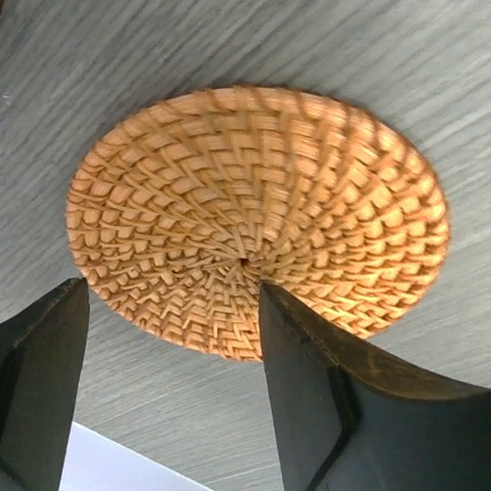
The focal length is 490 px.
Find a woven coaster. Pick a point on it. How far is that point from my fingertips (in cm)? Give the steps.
Where the fingertips would meet: at (172, 289), depth ≈ 14.9 cm
Woven coaster: at (252, 184), depth ≈ 12.5 cm
Ahead = object depth - fingertip depth = 12.5 - 14.9 = -2.4 cm
Right of the fingertips ≈ 2.1 cm
Down from the fingertips ≈ -2.9 cm
Total distance = √(ahead² + right² + down²) = √((-2.4)² + 2.1² + (-2.9)²) = 4.3 cm
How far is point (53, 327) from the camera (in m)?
0.11
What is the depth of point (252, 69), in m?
0.11
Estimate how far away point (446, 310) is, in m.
0.16
